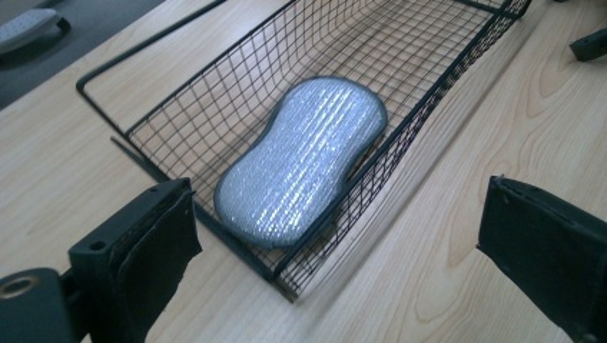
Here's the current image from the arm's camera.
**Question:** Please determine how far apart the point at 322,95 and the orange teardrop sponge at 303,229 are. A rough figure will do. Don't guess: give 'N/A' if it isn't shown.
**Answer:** N/A

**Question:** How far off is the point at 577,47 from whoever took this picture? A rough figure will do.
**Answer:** 0.28 m

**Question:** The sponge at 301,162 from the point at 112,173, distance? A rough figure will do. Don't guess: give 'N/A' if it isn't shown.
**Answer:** 0.19 m

